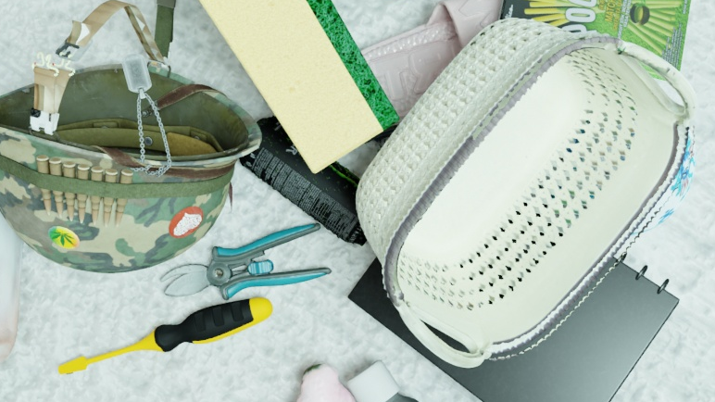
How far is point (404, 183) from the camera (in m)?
0.738
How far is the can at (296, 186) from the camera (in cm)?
74.3
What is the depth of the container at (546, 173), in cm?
63.3
